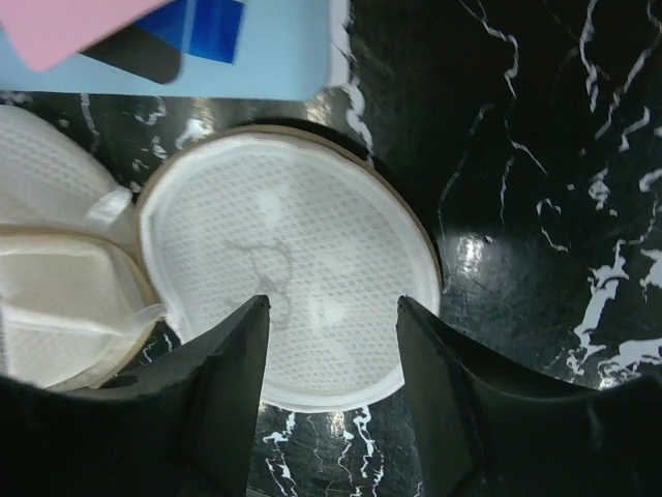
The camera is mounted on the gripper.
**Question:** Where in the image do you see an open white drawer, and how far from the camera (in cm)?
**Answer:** Not in view.

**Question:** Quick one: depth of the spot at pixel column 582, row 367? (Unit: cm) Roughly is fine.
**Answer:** 18 cm.

